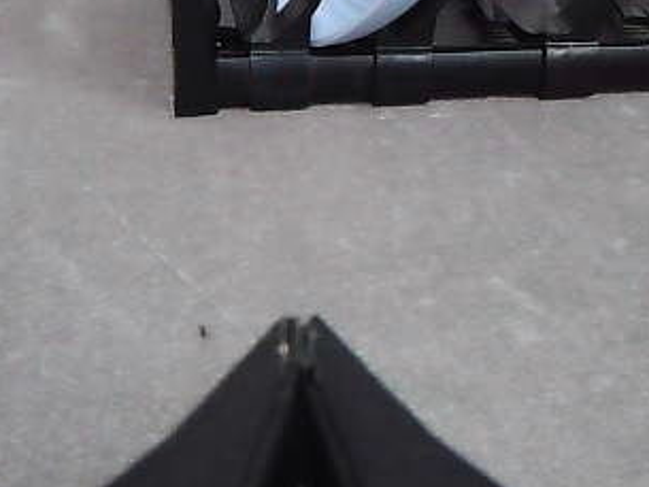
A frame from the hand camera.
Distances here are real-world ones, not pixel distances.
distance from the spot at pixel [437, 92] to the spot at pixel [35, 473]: 21.9 cm
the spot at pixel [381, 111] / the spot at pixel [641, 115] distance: 10.6 cm
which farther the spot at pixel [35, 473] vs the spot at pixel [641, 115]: the spot at pixel [641, 115]
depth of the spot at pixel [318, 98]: 37.7 cm
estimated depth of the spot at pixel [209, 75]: 35.8 cm
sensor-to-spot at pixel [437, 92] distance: 38.6 cm
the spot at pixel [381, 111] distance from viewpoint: 37.9 cm
